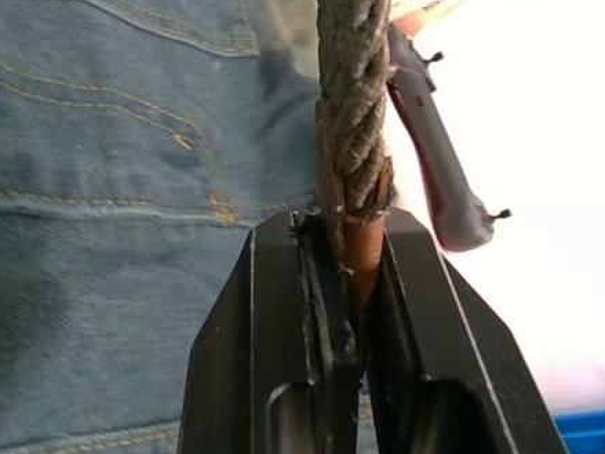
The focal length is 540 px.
distance from point [365, 131] to point [415, 239] in centimetres? 1.9 centimetres.
Is it point [365, 131] or point [121, 279] that's farther from the camera? Point [121, 279].
Could you figure out which of point [415, 239] and point [28, 336] is farther away? Point [28, 336].
What is the Euclidean distance between point [545, 8] and point [28, 336] in centimetres? 52.3 centimetres.
